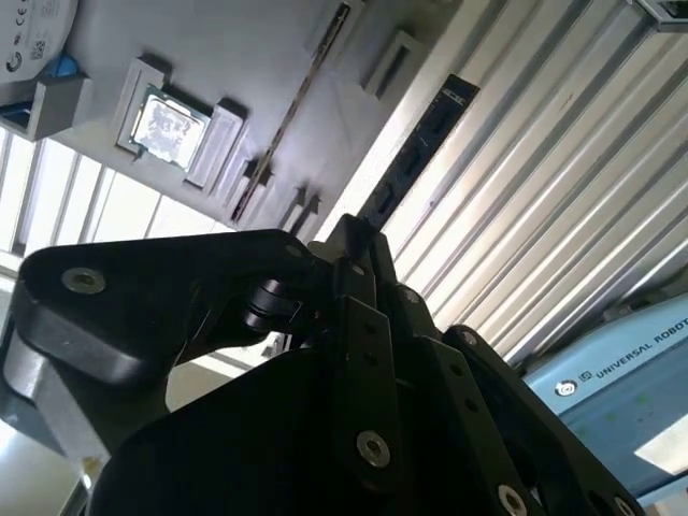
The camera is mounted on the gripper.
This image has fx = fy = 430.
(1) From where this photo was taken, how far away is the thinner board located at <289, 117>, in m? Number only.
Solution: 0.25
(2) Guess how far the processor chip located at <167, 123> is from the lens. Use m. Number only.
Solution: 0.24
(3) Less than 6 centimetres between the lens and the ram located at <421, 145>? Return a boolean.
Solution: false
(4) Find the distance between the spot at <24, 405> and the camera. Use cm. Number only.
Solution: 7
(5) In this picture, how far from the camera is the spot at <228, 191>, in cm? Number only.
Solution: 27
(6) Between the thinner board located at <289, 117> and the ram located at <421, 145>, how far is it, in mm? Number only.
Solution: 136
